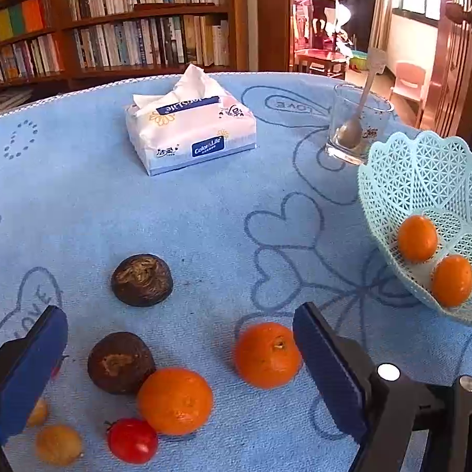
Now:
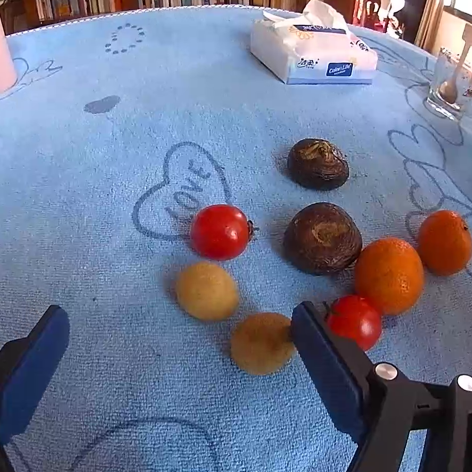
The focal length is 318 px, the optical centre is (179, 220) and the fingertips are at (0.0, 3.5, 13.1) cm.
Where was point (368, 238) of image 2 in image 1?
[172, 359]
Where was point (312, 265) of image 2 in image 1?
[103, 390]
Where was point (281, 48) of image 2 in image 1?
[140, 140]
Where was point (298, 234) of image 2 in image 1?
[92, 364]
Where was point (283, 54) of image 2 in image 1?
[142, 147]
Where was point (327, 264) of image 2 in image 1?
[113, 390]
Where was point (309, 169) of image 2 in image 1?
[127, 291]
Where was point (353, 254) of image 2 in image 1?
[139, 381]
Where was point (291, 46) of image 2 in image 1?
[147, 137]
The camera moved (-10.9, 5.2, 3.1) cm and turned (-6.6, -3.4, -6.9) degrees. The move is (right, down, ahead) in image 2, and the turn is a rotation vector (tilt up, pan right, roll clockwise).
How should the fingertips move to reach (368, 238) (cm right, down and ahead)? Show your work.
In image 1: (172, 359)
Lens distortion: too large to triangulate
Depth by eye ≈ 16.6 cm
Right of the camera ≈ 11.3 cm
Down from the camera ≈ 1.1 cm
From the fingertips = (right, down, depth) - fingertips = (11.3, 1.1, 16.6) - (0.0, 3.5, 13.1) = (11.3, -2.4, 3.5) cm
Would the fingertips close on that exact spot? no
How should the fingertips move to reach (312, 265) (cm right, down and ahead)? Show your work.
In image 1: (103, 390)
Lens distortion: too large to triangulate
Depth by eye ≈ 14.4 cm
Right of the camera ≈ 6.5 cm
Down from the camera ≈ 2.2 cm
From the fingertips = (right, down, depth) - fingertips = (6.5, 2.2, 14.4) - (0.0, 3.5, 13.1) = (6.5, -1.3, 1.3) cm
Would the fingertips close on that exact spot? no
